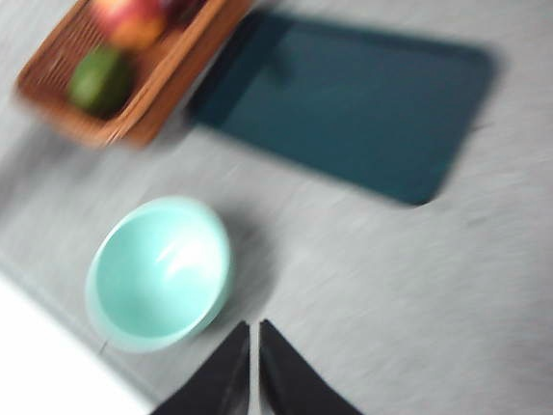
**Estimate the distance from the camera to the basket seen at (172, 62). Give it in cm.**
About 40.8 centimetres

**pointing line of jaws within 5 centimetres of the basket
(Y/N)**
N

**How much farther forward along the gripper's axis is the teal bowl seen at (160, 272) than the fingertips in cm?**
About 25.4 centimetres

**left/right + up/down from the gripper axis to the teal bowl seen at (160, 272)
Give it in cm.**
8.5 centimetres to the left, 10.9 centimetres down

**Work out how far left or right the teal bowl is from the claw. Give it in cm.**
8.5 centimetres to the left

